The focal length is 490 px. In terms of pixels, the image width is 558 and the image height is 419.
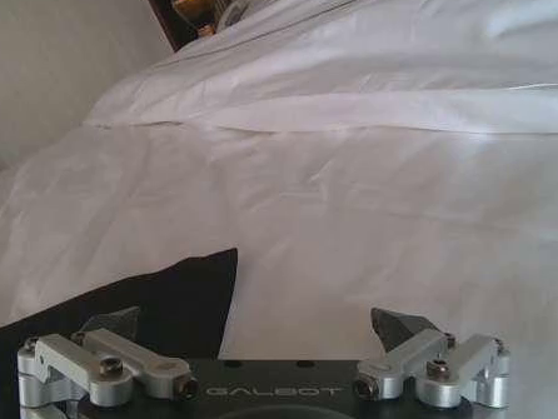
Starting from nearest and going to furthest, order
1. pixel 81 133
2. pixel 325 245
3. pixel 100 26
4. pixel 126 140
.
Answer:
pixel 325 245 < pixel 126 140 < pixel 81 133 < pixel 100 26

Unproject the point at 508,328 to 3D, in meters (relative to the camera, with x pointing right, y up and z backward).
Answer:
(0.089, -0.046, -0.198)

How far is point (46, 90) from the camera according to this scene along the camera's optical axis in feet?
10.54

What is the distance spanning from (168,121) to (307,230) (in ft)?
2.07

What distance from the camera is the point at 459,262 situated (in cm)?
24.1

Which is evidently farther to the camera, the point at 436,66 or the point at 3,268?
the point at 3,268

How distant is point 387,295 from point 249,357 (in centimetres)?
7.3

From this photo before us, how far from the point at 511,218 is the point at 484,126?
98mm

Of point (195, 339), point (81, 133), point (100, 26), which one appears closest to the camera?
point (195, 339)

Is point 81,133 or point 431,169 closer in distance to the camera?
point 431,169

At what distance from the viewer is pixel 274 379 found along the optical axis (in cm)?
12.8

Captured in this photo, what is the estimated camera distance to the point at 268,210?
367 millimetres

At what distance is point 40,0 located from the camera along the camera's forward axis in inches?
121.93

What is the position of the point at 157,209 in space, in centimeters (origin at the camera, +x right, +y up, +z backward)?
(-10.7, 0.0, -42.1)

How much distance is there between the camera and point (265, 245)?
12.76 inches

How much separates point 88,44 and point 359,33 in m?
3.29

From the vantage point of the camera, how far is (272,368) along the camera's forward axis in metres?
0.13

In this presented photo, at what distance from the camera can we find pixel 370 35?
1.559 feet

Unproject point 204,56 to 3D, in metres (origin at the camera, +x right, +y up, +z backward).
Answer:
(-0.137, 0.282, -0.892)

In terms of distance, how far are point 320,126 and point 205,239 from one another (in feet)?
0.58

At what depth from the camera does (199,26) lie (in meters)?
2.39

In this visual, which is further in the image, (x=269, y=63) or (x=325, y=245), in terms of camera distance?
(x=269, y=63)
